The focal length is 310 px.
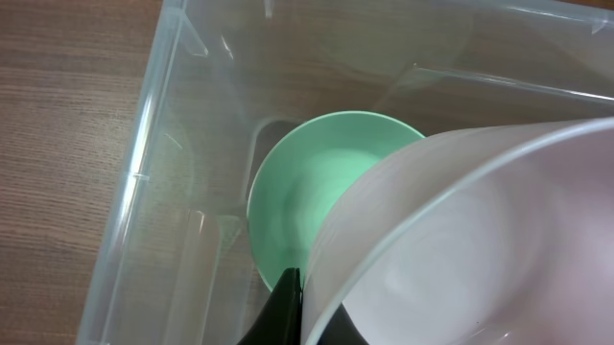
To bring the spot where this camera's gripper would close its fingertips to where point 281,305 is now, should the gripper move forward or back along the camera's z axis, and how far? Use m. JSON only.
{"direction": "back", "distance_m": 0.026}

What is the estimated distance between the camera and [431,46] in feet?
0.837

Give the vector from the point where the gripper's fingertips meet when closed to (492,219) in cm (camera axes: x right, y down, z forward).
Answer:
(7.0, -1.6, 2.0)

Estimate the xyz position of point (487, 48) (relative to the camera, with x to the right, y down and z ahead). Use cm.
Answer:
(15.0, -10.4, 25.7)

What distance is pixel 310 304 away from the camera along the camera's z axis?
7.3cm

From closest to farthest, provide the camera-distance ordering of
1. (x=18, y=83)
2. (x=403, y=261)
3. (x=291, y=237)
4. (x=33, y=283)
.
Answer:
(x=403, y=261)
(x=291, y=237)
(x=33, y=283)
(x=18, y=83)

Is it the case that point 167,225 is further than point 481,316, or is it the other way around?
point 167,225

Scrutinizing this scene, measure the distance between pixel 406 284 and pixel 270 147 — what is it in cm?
15.0

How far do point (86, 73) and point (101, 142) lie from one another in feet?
0.190

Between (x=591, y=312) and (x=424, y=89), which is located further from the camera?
(x=424, y=89)

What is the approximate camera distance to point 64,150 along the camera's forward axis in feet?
0.759

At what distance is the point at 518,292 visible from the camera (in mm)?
125

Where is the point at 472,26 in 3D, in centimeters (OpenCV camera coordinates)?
(13.9, -12.4, 25.9)

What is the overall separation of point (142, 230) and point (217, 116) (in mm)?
100

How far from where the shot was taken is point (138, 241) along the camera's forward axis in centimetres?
22.3

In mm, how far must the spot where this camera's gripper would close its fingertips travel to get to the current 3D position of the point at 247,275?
139

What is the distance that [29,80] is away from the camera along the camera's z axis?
23.9 cm

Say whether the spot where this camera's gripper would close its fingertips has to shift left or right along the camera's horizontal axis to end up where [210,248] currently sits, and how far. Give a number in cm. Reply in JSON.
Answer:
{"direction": "left", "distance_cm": 6.9}

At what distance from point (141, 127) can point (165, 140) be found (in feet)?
0.064

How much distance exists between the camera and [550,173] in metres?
0.107

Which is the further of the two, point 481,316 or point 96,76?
point 96,76

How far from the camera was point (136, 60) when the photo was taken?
245mm

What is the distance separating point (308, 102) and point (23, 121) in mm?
217

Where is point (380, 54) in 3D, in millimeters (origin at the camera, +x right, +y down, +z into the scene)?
(59, -97, 252)

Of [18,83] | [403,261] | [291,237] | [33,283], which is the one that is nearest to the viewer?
[403,261]

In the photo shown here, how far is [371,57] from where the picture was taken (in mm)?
252

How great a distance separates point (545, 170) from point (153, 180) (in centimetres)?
23.2
